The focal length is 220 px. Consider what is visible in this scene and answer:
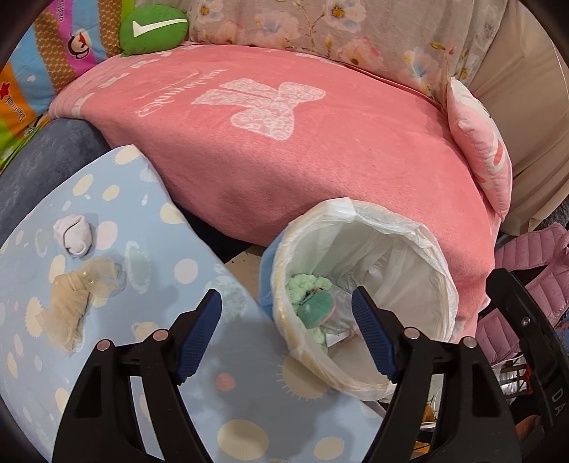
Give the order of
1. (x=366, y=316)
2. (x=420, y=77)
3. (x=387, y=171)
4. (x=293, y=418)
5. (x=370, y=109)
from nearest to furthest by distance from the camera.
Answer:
(x=366, y=316) → (x=293, y=418) → (x=387, y=171) → (x=370, y=109) → (x=420, y=77)

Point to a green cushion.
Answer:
(153, 30)

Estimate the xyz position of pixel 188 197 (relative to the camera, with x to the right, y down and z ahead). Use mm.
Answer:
(-201, -70, 421)

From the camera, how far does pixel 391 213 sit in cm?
28.0

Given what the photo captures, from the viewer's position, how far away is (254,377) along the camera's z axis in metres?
0.18

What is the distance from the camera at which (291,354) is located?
18.9cm

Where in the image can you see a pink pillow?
(479, 149)

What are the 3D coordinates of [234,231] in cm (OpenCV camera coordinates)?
(-10.1, 0.0, 43.2)

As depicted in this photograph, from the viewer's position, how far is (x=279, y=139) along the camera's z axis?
12.28 inches

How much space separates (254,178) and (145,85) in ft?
1.42

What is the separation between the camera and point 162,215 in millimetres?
259

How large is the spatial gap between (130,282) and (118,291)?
0.02 metres

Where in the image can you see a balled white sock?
[72,233]

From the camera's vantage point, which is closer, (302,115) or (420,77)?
(302,115)

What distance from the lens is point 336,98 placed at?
0.44 meters

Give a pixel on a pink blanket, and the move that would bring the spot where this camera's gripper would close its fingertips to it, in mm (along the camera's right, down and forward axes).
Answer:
(284, 149), offset (0, -153, 171)

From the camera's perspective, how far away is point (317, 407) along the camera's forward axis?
0.558 feet

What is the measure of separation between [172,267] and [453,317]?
366 millimetres

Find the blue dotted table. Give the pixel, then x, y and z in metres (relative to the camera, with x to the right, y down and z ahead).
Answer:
(153, 270), at (-0.153, 0.045, 0.219)

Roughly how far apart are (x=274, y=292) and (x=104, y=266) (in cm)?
21.7

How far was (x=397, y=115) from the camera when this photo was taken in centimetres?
45.3

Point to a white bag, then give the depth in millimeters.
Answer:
(423, 249), 275 millimeters

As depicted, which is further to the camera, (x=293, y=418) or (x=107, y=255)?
(x=107, y=255)
